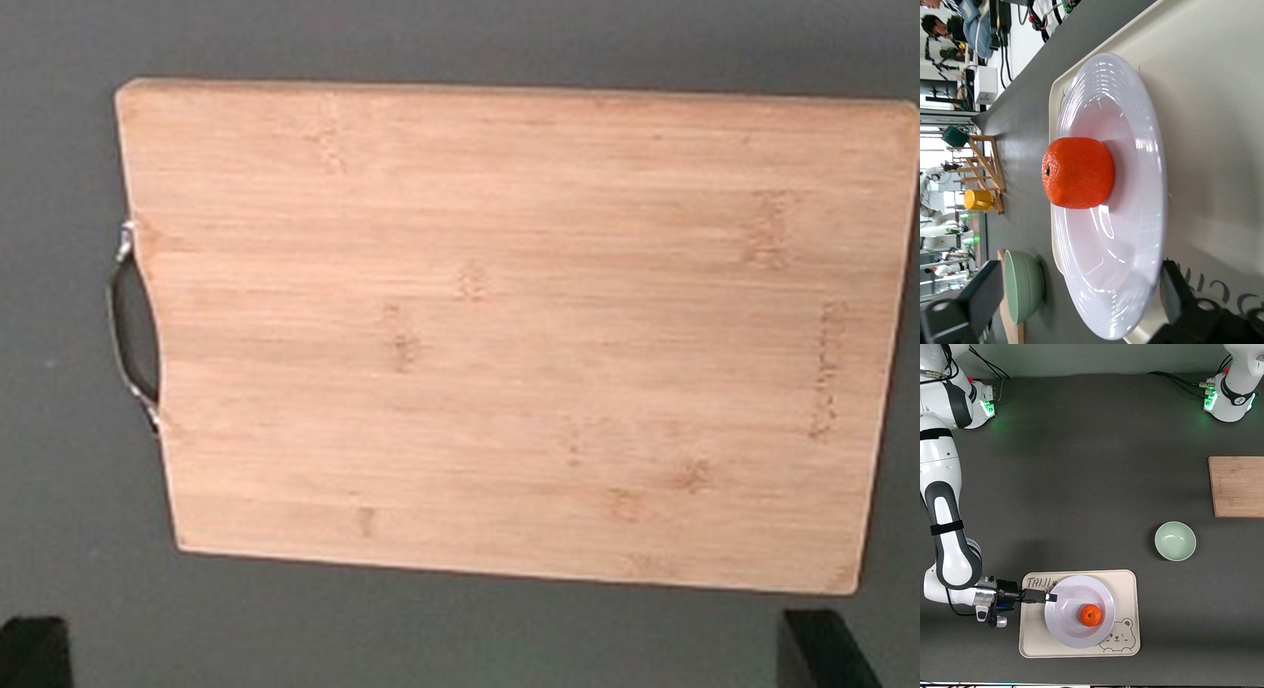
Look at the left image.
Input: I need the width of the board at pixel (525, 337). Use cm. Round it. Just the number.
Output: 33
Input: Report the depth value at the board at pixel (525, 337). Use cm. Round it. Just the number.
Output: 53
